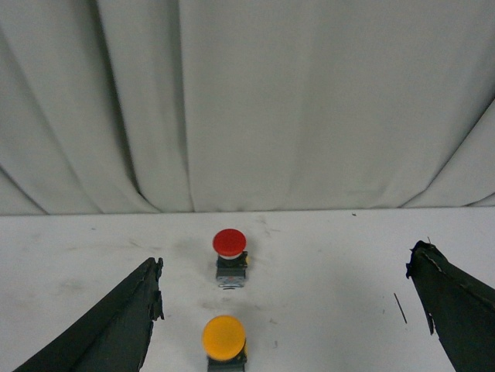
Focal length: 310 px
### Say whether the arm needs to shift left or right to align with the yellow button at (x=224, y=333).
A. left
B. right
A. left

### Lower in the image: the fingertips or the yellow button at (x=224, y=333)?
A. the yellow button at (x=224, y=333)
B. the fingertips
A. the yellow button at (x=224, y=333)

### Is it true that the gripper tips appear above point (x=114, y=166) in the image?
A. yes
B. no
B. no

